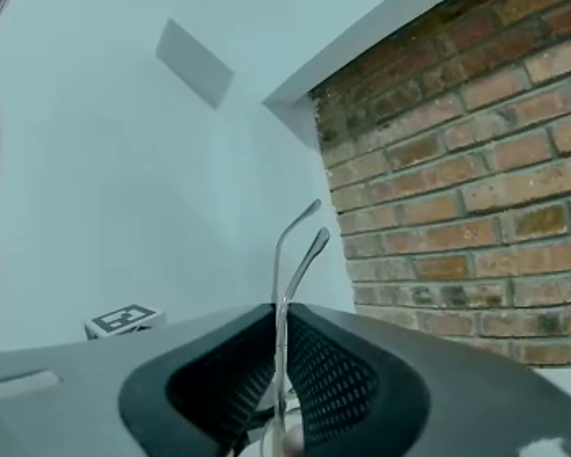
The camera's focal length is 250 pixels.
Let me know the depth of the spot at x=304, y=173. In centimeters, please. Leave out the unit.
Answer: 61
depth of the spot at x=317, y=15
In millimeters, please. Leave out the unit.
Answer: 365
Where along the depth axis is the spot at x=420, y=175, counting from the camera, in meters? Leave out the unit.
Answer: 0.45
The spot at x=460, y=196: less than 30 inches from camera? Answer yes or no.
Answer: Yes.
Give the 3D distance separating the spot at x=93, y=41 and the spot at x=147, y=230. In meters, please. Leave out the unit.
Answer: 0.55
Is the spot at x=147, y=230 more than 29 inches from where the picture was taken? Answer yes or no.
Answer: No.
